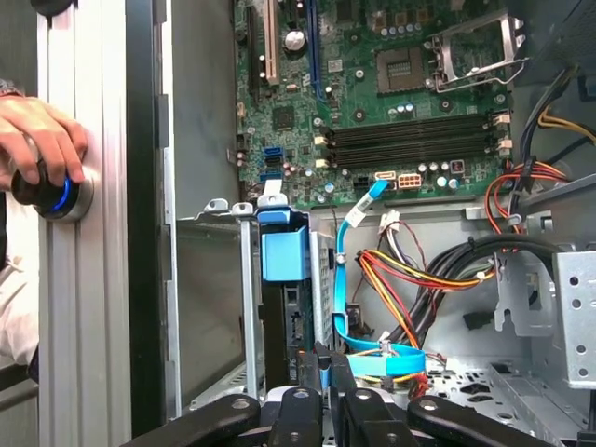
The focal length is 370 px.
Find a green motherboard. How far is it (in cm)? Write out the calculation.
Position in the image: (375, 60)
Edge pixels: (237, 103), (507, 103)
Span in pixels = 507 - 237 = 270 px
Real span ~ 24.1 cm
Distance from the camera = focal length * real span / span in pixels = 370 * 24.1 / 270 = 33.0 cm
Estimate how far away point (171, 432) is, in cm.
9.1
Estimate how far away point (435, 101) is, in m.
0.322
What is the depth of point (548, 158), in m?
0.307
